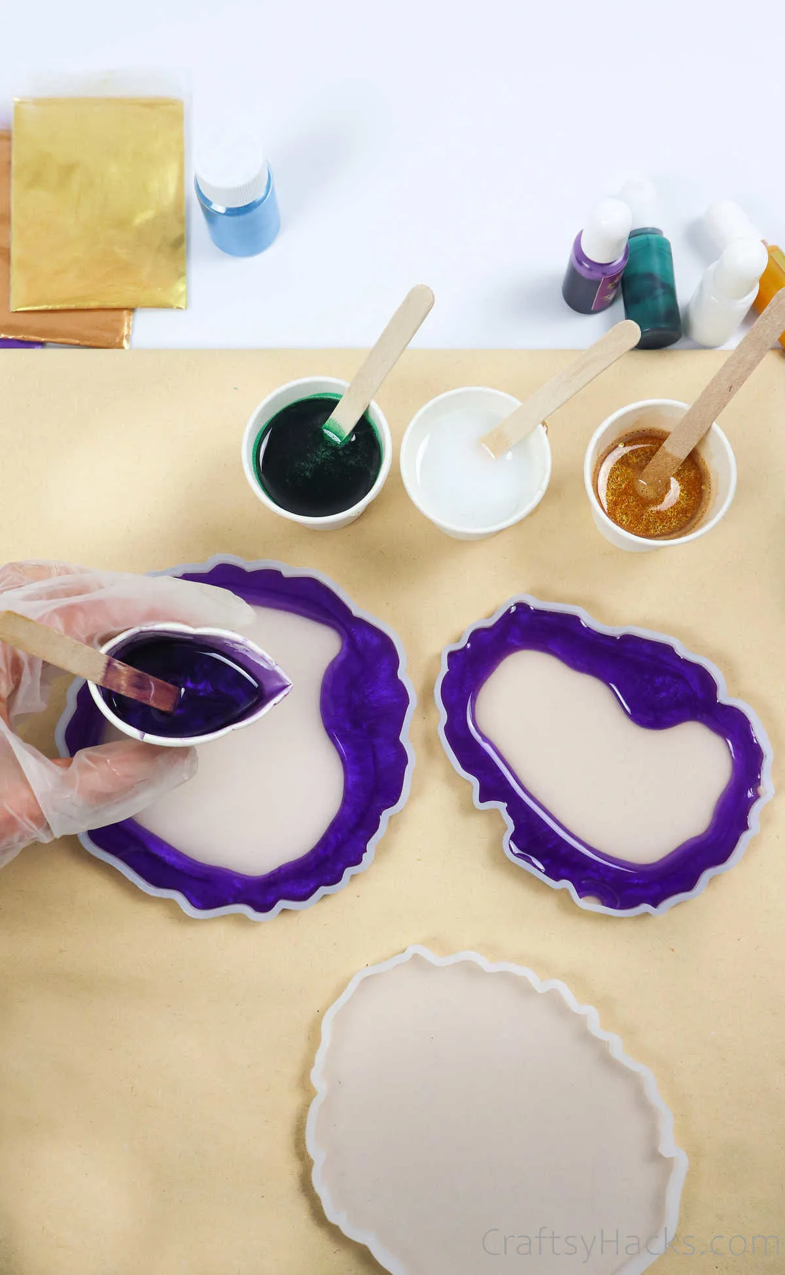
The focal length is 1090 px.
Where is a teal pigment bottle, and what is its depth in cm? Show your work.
Pixel: (649, 272)
Opposite edges: (638, 181), (659, 348)
Size in the image = sqrt((659 - 638)**2 + (348 - 181)**2) = 168 px
True size ~ 6.5 cm
Distance from the camera = focal length * true size / size in the image = 1090 * 6.5 / 168 = 42.2 cm
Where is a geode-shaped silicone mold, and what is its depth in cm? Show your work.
Pixel: (260, 790)
Opposite edges: (185, 909), (366, 616)
Size in the image = sqrt((366 - 185)**2 + (909 - 616)**2) = 344 px
True size ~ 13.0 cm
Distance from the camera = focal length * true size / size in the image = 1090 * 13.0 / 344 = 41.2 cm
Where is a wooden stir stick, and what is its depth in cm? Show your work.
Pixel: (379, 363)
Opposite edges: (331, 437), (428, 288)
Size in the image = sqrt((428 - 331)**2 + (437 - 288)**2) = 178 px
True size ~ 6.0 cm
Distance from the camera = focal length * true size / size in the image = 1090 * 6.0 / 178 = 36.7 cm
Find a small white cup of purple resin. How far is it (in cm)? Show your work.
Pixel: (184, 663)
Opposite edges: (87, 684), (288, 681)
Size in the image = sqrt((288 - 87)**2 + (684 - 681)**2) = 201 px
True size ~ 6.9 cm
Distance from the camera = focal length * true size / size in the image = 1090 * 6.9 / 201 = 37.4 cm
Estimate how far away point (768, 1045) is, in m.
0.403
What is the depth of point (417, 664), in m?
0.419
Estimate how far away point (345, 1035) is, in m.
0.401
